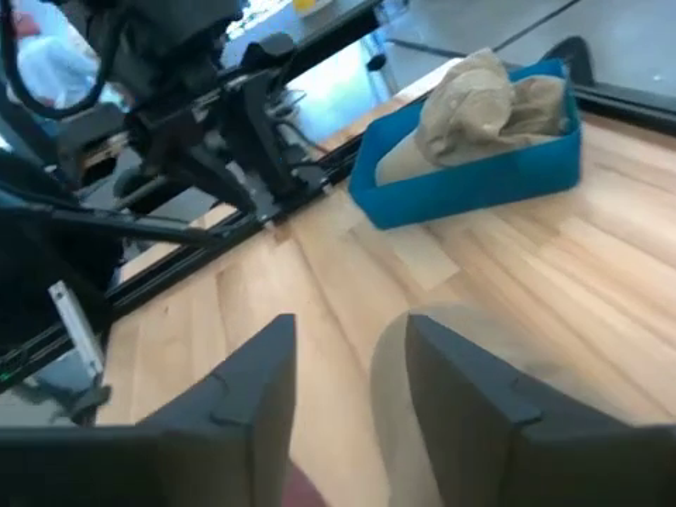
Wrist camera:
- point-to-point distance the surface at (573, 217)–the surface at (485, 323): 15.0 cm
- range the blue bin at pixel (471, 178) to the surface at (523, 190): 5.7 cm
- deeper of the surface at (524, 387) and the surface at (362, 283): The surface at (362, 283)
